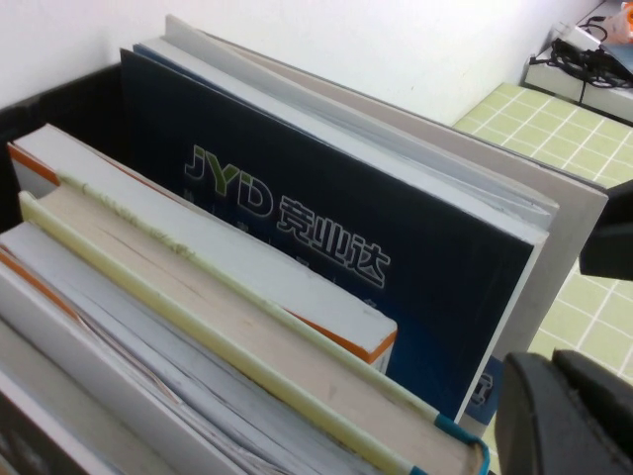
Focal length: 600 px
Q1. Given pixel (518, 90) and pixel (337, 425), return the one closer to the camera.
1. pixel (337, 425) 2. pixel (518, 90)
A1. 1

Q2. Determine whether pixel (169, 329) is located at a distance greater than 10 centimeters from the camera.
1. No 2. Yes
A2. 2

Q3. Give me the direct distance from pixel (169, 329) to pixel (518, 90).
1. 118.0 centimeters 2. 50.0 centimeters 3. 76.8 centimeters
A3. 3

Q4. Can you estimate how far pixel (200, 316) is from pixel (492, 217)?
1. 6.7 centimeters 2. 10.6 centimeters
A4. 2

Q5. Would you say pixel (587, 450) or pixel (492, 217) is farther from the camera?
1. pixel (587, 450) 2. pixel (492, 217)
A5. 2

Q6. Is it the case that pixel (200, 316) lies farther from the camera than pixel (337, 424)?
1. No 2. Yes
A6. 2

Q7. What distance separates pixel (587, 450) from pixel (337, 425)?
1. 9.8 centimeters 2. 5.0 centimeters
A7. 1

